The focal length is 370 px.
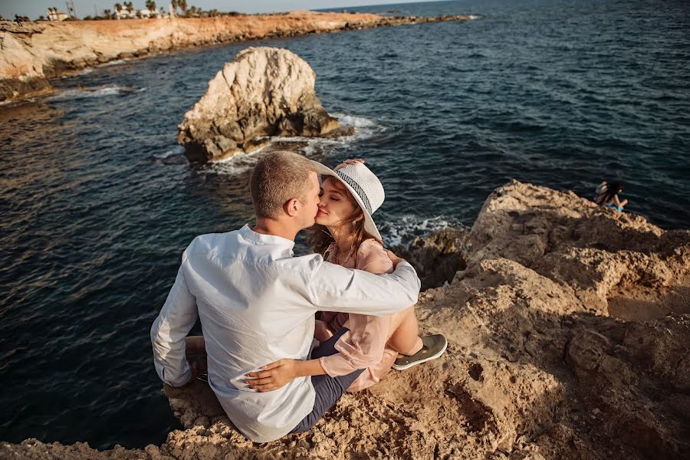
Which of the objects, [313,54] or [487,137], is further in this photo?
[313,54]

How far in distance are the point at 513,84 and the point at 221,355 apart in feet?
98.6

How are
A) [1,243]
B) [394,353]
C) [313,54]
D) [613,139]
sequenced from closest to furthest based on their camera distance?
[394,353], [1,243], [613,139], [313,54]

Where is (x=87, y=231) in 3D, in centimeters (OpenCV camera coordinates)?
(-944, 4, 1371)

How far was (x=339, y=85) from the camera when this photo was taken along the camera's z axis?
3247cm

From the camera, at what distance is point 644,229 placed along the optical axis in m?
6.23

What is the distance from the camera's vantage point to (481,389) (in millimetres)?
3412

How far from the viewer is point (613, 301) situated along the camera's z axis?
516cm

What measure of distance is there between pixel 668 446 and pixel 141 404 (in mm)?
8579

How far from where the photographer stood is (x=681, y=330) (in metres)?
3.61

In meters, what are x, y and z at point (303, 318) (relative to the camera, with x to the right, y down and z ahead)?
(-0.27, 0.59, 2.49)

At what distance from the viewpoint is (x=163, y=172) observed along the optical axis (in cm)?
1827

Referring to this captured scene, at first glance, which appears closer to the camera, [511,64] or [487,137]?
[487,137]

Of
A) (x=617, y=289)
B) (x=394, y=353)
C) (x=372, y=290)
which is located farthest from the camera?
(x=617, y=289)

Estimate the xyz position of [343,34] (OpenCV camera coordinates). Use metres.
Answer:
(-0.22, -38.08, 73.12)

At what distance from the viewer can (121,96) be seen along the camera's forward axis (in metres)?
32.6

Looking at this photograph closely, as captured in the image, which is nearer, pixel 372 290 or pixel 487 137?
pixel 372 290

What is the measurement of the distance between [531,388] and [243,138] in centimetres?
1955

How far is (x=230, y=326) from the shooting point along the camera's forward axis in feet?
7.87

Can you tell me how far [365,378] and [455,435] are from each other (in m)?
0.85

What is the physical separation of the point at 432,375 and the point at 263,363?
1.84m

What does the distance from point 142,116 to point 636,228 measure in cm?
2921

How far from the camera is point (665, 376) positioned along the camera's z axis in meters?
3.40
